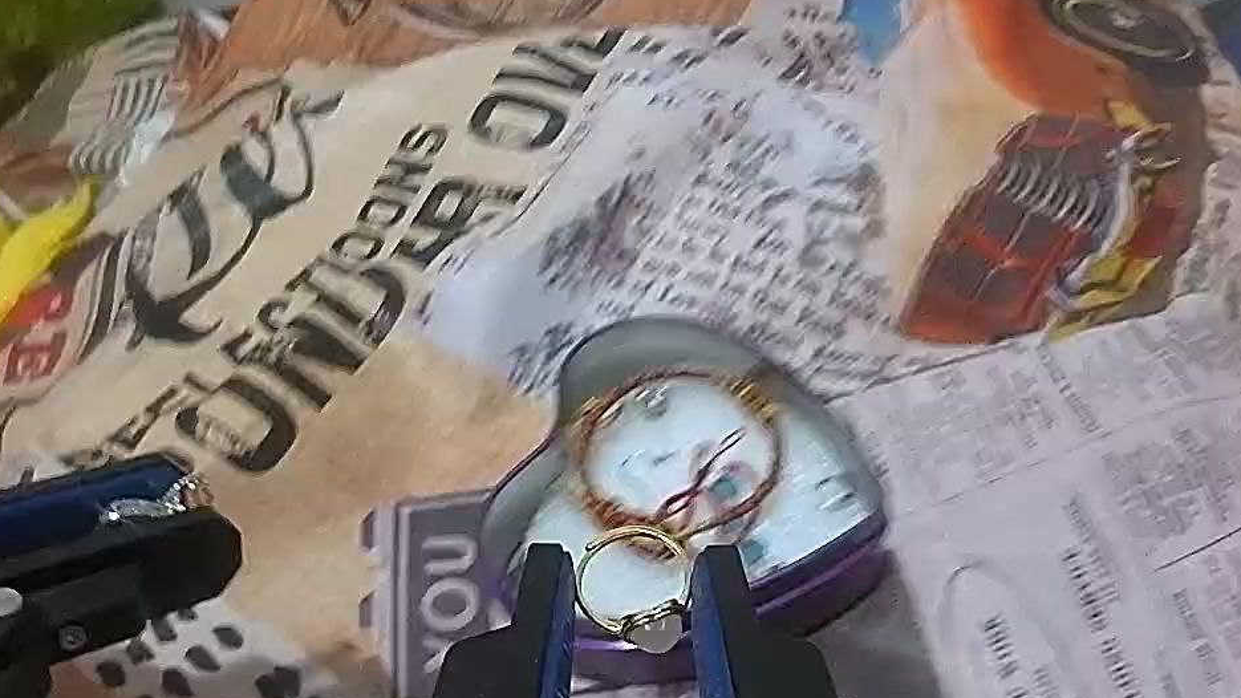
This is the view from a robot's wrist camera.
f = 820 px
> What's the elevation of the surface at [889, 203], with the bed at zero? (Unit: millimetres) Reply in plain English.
The surface at [889, 203] is 16 mm above the bed.
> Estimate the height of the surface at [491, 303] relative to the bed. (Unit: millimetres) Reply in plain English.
The surface at [491, 303] is 18 mm above the bed.
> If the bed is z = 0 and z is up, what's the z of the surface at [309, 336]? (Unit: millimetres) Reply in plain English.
Measured up from the bed, the surface at [309, 336] is at 26 mm.
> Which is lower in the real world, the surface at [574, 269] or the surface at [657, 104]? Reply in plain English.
Of the surface at [574, 269] and the surface at [657, 104], the surface at [574, 269] is lower.
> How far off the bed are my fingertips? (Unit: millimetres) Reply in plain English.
The tool tip's height over the bed is 70 mm.
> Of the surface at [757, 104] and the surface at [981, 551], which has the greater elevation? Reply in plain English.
The one that's higher is the surface at [757, 104].
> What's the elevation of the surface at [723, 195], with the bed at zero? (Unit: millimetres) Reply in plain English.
Measured up from the bed, the surface at [723, 195] is at 19 mm.
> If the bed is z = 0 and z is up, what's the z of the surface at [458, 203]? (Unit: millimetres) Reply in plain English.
Relative to the bed, the height of the surface at [458, 203] is 18 mm.
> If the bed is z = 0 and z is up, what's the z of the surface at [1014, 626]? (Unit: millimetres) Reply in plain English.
Relative to the bed, the height of the surface at [1014, 626] is 0 mm.
